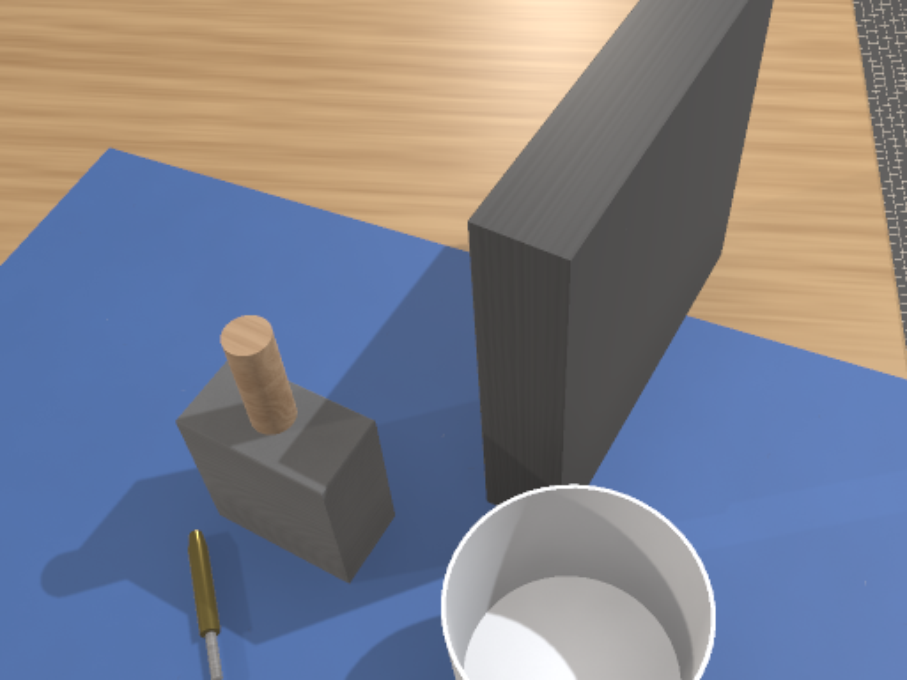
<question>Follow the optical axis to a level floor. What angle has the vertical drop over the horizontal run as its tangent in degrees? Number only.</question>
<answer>52</answer>
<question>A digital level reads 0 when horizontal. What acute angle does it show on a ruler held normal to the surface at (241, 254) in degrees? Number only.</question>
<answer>90</answer>
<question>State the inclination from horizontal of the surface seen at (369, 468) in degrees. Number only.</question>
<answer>90</answer>
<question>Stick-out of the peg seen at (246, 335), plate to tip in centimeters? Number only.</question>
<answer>4.4</answer>
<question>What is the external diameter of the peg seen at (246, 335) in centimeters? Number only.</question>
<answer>1.6</answer>
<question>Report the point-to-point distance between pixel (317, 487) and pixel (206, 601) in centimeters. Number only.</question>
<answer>7.8</answer>
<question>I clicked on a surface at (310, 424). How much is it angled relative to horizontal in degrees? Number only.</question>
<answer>0</answer>
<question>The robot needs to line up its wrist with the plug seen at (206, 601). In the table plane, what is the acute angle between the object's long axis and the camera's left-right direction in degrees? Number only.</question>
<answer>74</answer>
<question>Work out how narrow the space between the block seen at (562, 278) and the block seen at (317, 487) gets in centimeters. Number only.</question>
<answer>3.6</answer>
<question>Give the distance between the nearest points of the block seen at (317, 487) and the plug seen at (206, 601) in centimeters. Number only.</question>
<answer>1.0</answer>
